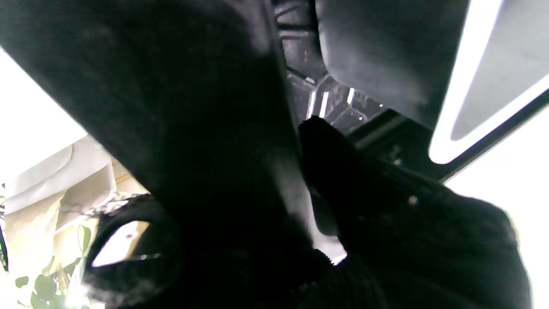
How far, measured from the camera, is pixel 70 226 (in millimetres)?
554

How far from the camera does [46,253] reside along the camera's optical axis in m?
0.533

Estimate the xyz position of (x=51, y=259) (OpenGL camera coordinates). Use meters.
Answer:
(-0.495, -0.234, -0.525)

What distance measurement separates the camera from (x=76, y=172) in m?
0.604

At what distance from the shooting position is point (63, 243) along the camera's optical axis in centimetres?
53.8

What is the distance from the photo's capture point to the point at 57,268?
20.22 inches

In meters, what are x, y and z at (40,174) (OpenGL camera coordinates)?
(-0.591, -0.047, -0.600)

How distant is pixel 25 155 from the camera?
361mm

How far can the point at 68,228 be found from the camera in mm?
553

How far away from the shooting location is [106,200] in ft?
1.865

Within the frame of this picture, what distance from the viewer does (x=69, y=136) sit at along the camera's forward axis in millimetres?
377
